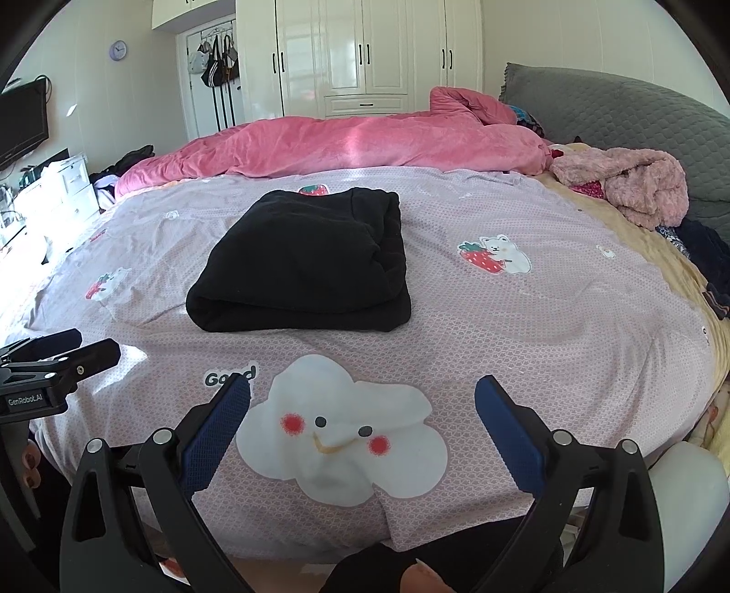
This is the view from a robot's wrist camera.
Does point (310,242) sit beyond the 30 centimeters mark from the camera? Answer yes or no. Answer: no
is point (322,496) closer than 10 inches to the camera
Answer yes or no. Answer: yes
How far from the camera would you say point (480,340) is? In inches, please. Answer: ~7.8 inches
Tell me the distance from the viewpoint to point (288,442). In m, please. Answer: ~0.158 meters
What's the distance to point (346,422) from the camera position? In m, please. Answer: ~0.165 meters
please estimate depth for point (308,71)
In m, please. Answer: ~1.931 meters
